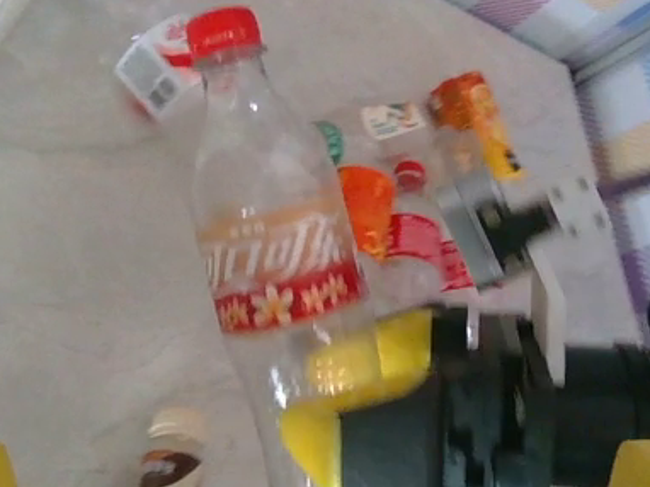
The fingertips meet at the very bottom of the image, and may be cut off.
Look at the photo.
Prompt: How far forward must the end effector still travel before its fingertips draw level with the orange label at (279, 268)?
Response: About 15.3 cm.

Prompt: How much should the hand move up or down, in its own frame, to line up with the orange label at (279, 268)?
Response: 5.4 cm down.

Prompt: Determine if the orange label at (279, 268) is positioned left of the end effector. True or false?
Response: True.

